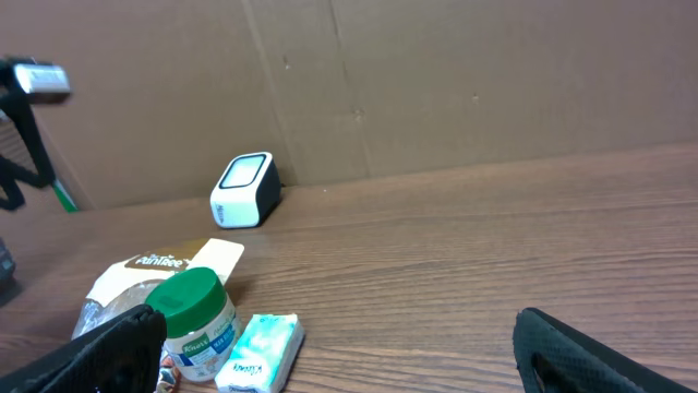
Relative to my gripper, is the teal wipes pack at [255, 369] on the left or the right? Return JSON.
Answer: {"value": "left"}
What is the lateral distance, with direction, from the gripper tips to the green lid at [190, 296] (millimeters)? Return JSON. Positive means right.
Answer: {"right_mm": -135}
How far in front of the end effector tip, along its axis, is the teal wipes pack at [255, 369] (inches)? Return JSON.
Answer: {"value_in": 5.1}
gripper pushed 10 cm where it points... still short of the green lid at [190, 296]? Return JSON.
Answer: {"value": true}
